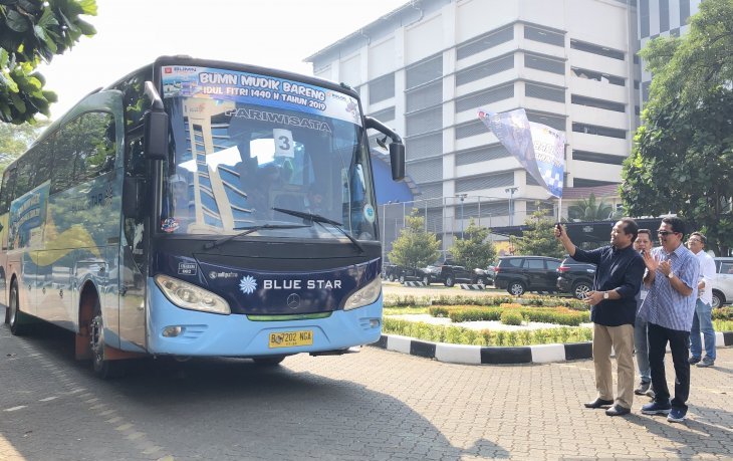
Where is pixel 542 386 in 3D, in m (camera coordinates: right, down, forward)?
(2.00, 1.76, 7.06)

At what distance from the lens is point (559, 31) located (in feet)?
207

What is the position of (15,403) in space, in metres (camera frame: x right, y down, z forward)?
(-3.53, 1.74, 6.27)

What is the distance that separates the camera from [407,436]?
4949 millimetres

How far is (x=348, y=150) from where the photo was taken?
6.62 m

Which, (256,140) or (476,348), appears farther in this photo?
(476,348)

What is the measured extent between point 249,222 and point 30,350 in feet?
20.3

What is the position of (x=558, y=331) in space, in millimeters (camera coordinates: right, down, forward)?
(3082, 1625, 9992)

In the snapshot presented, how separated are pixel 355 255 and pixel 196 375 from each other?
9.05 ft

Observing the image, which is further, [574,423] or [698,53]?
[698,53]

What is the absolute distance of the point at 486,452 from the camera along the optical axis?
14.9ft

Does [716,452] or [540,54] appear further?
[540,54]

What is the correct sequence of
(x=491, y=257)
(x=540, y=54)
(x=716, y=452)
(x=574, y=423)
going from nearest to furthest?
(x=716, y=452)
(x=574, y=423)
(x=491, y=257)
(x=540, y=54)

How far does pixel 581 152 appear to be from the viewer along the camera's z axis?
63.9 metres

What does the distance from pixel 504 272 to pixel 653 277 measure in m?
19.7

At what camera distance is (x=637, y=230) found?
5816mm

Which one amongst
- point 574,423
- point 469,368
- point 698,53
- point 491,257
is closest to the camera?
point 574,423

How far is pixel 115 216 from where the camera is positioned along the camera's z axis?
642cm

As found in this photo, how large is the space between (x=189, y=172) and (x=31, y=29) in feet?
6.04

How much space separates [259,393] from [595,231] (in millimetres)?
27641

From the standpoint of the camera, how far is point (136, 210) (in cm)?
585

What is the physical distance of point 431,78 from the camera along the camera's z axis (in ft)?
236

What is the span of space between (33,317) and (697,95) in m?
19.8
